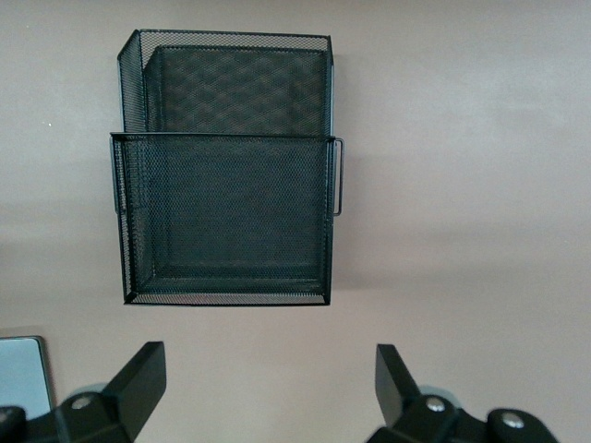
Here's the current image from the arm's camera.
Distance (the surface at (x=183, y=84), the surface at (x=295, y=389)) - 52.7 centimeters
measured distance the surface at (x=498, y=217) to the surface at (x=392, y=216) - 17.4 centimeters
measured distance the surface at (x=401, y=65) to the surface at (x=48, y=147) - 54.4 centimeters
the surface at (x=339, y=83) depth estimate - 53.3 centimeters
range to the surface at (x=392, y=216) - 57.1 centimeters
the surface at (x=498, y=217) observed depth - 57.6 centimeters
the surface at (x=183, y=84) z distance from camera - 52.3 centimeters
